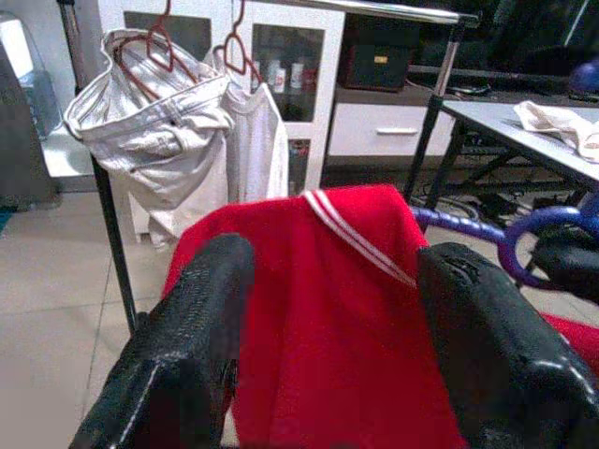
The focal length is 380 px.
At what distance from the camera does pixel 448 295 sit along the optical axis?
0.260 ft

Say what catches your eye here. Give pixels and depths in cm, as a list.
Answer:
- red shirt (328,310): 21.2 cm

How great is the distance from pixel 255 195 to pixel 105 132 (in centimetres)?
23.9

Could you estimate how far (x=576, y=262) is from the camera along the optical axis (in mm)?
150

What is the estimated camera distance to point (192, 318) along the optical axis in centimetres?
6.5

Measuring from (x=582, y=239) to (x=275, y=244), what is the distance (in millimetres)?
143

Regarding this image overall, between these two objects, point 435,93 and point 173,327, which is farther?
point 435,93

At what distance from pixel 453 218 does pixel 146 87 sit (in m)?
0.654

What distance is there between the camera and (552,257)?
0.157 meters

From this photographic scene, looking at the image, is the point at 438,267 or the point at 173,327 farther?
the point at 438,267

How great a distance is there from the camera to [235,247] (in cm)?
8.9

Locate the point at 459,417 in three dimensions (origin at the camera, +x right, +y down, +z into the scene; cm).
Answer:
(3.0, 3.8, 7.5)

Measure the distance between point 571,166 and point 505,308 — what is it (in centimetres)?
75.8

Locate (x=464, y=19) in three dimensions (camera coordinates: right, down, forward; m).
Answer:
(0.320, -0.411, 0.761)

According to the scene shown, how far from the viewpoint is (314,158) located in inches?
53.82

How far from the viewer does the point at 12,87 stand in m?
1.175

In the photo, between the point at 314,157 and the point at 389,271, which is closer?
the point at 389,271

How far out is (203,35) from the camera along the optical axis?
1074mm
